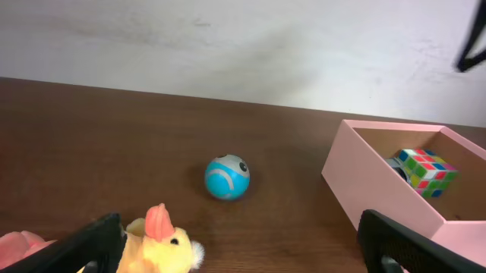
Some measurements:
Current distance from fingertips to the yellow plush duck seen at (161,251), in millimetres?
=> 145
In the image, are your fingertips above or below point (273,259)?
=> above
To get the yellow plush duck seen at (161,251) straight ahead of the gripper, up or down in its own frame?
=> down
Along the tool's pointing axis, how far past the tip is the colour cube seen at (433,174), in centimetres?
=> 23.1
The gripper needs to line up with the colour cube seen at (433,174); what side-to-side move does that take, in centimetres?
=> 28.1 to the right
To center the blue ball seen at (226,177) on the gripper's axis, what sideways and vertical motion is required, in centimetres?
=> 2.1 to the left, 10.2 down
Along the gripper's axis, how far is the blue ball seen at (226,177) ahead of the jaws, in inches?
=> 6.9
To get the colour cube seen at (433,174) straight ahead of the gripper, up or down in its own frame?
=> down
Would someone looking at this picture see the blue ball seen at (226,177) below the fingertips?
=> no
